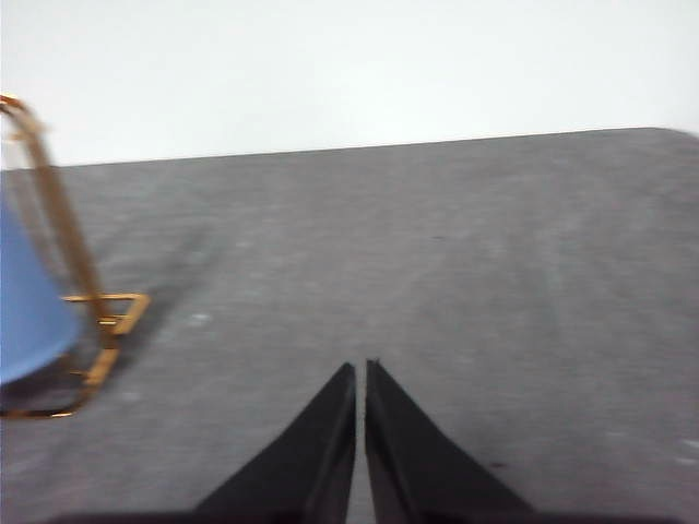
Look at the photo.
Relative to the camera, pixel <421, 280> sits at a depth of 0.392 m.
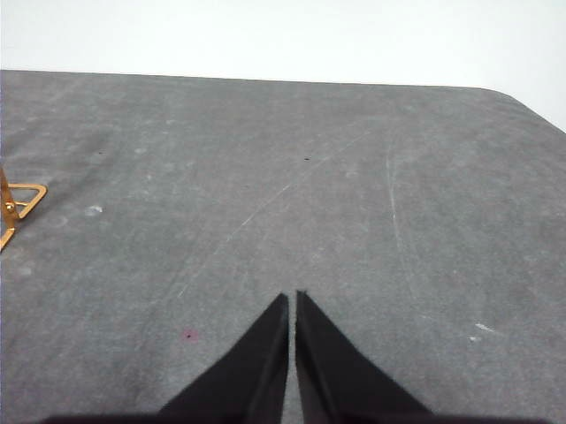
Relative to the camera, the rack at <17, 204> sits at a depth of 0.357 m.
